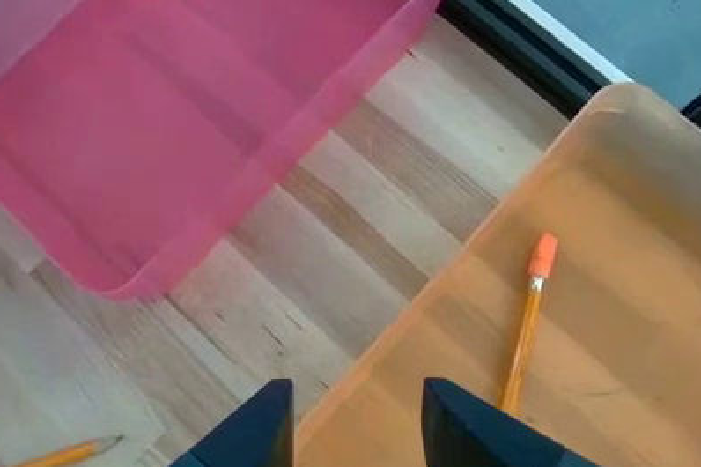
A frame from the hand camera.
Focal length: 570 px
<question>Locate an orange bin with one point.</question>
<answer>670,340</answer>
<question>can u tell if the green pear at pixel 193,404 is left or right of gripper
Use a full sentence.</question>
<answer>This photo doesn't show any green pear.</answer>
